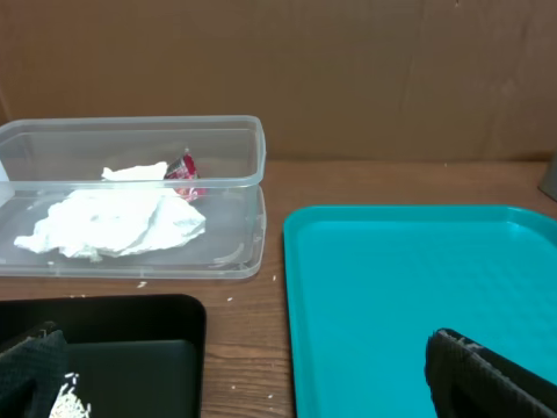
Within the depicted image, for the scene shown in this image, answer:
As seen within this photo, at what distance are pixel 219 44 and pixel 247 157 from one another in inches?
7.31

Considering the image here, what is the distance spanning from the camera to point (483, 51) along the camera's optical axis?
54.5cm

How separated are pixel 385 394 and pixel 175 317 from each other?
162mm

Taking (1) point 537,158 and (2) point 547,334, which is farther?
(1) point 537,158

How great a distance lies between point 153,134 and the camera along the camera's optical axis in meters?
0.47

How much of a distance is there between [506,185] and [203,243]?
44.2 centimetres

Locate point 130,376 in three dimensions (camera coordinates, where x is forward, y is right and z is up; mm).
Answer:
(266, -108, -123)

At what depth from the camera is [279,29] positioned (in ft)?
1.74

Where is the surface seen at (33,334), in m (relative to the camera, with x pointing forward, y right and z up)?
(0.078, -0.054, -0.028)

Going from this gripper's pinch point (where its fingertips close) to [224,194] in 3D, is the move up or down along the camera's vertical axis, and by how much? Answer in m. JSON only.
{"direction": "up", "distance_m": 0.047}

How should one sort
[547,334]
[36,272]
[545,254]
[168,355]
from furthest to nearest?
1. [545,254]
2. [36,272]
3. [547,334]
4. [168,355]

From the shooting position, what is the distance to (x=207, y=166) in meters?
0.50

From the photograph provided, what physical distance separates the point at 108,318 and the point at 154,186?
0.11m

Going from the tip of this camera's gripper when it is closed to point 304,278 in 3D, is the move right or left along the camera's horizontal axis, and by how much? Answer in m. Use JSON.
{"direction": "right", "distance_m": 0.033}

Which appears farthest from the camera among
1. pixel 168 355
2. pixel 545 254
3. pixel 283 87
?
pixel 283 87

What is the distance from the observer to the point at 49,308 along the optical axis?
0.898 ft

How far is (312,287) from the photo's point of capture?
35.8 cm

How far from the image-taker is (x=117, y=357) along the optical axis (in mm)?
280

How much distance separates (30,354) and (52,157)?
48.4 cm

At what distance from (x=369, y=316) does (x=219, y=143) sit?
27.8 centimetres

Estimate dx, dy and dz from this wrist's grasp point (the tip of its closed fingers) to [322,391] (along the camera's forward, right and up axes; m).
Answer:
(0.171, 0.039, -0.094)

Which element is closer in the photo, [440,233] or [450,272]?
[450,272]

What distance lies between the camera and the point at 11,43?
22.42 inches

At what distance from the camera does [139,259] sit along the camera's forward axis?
1.202ft

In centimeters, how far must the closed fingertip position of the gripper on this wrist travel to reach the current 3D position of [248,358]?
21.2

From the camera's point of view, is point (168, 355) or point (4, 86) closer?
point (168, 355)

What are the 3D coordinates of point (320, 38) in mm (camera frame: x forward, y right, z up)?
(535, 59, 239)
